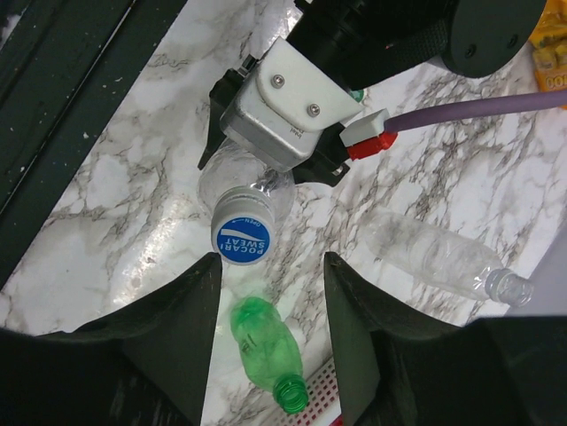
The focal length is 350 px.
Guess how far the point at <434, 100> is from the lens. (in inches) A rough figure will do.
Close to 19 in.
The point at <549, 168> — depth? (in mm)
It's 585 mm away.
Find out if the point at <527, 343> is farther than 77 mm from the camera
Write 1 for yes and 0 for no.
0
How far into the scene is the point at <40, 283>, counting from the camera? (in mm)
356 mm.
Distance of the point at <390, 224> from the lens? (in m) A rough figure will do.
The point at <390, 224> sits about 0.47 m away.
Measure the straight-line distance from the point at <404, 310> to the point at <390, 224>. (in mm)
It comes to 397 mm.
